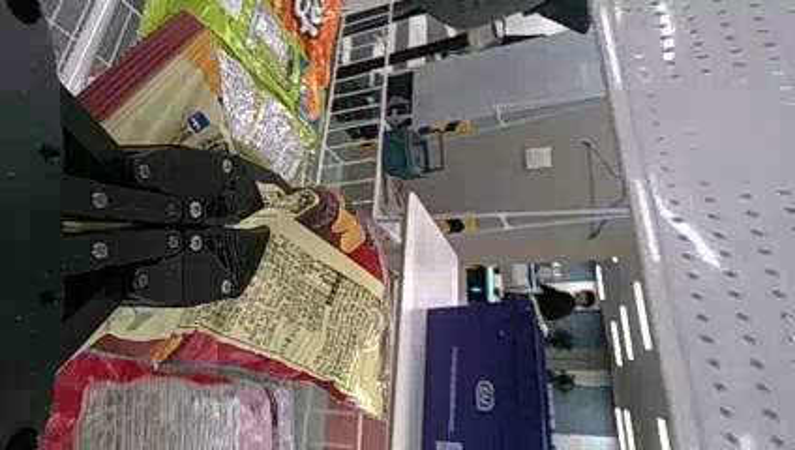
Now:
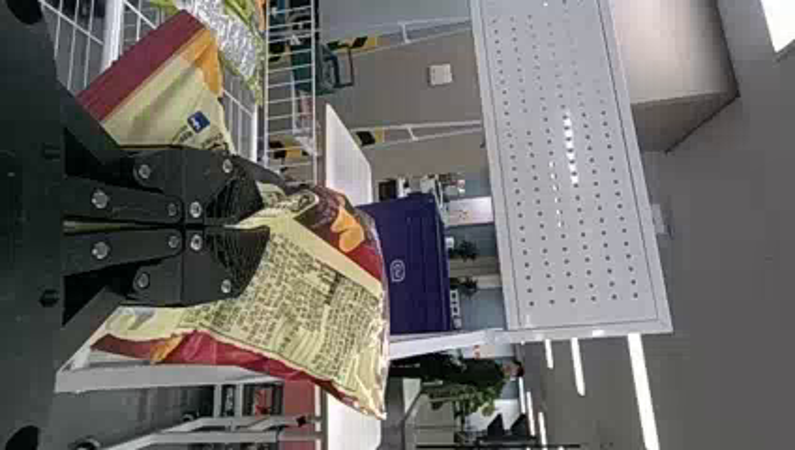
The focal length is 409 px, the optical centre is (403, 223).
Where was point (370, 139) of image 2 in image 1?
[460, 227]
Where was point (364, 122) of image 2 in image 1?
[452, 208]
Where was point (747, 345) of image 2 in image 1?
out of view
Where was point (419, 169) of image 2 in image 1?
[513, 259]
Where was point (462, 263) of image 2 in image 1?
[556, 353]
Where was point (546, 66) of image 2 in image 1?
[754, 164]
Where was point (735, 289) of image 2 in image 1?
out of view
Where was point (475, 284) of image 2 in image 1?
[571, 379]
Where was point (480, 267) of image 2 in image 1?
[579, 359]
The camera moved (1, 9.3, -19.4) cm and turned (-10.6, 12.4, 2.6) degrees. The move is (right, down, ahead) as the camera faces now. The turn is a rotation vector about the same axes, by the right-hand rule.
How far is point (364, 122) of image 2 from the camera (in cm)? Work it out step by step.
Match in image 1: (452, 208)
Lens distortion: small
Without the rotation = (452, 208) rotated by (10.6, -12.4, -2.6) degrees = (361, 130)
Disparity in y = 130 - 122 = 8 px, too small to triangulate
Depth by eye ≈ 242.4 cm
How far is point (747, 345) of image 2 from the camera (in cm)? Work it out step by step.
Match in image 1: out of view, so can't triangulate
Depth by eye ≈ 213.8 cm
